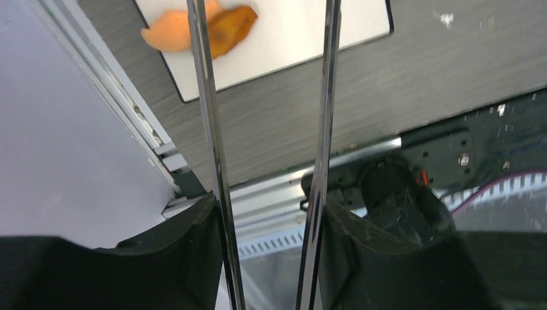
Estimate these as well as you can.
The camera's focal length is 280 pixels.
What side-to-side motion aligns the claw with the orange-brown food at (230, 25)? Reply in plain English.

Roughly 0.036 m to the left for the orange-brown food at (230, 25).

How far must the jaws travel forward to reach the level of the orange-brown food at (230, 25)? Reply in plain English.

Still 0.168 m.

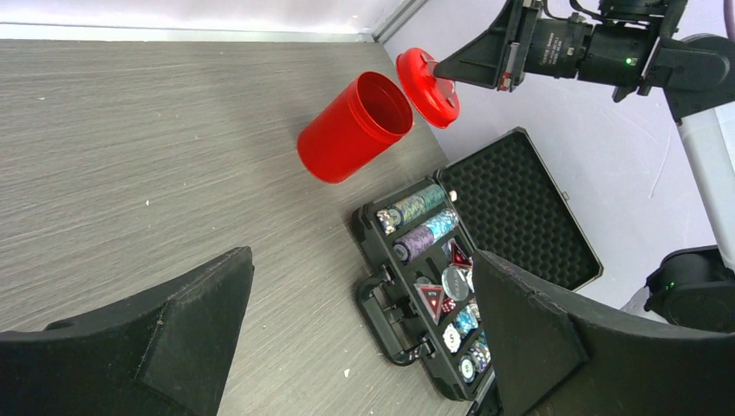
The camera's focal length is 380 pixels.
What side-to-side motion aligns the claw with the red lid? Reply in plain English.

Roughly 0.077 m to the right for the red lid.

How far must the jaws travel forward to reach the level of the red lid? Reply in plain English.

Still 0.310 m.

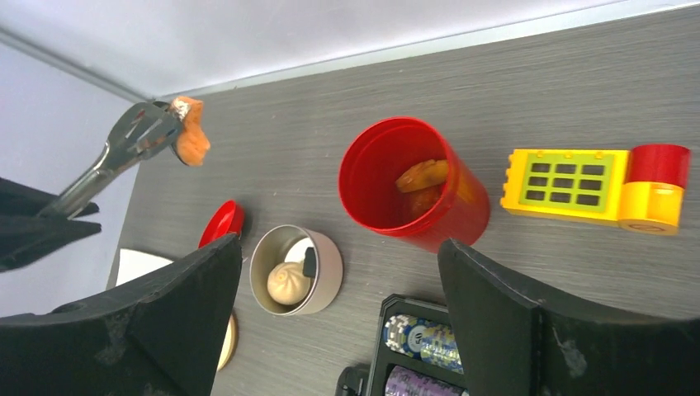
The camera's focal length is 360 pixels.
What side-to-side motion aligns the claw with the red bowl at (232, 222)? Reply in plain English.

Roughly 0.171 m to the left for the red bowl at (232, 222).

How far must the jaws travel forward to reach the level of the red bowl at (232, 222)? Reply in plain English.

Still 0.249 m.

